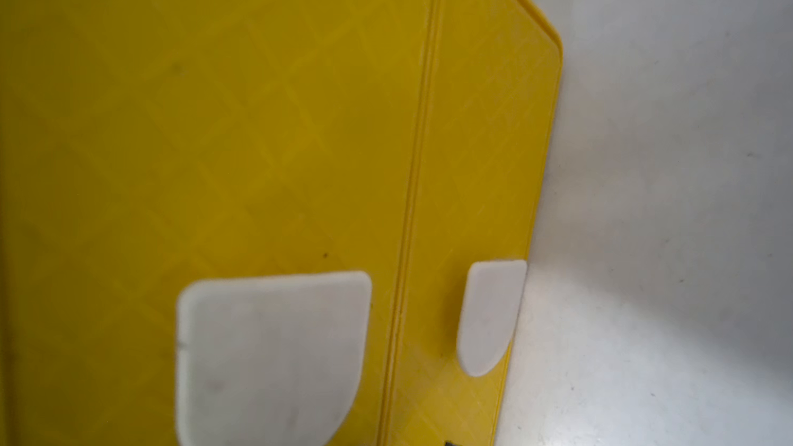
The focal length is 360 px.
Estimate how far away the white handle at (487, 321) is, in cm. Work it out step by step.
True span: about 4.0 cm
Opposite edges: (478, 376), (499, 260)
Apparent span = sqrt((499 - 478)^2 + (376 - 260)^2) = 118 px
Depth = focal length * true span / apparent span = 360 * 4.0 / 118 = 12.2 cm
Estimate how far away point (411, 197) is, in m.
0.093
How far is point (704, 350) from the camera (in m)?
0.112
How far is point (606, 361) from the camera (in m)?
0.132
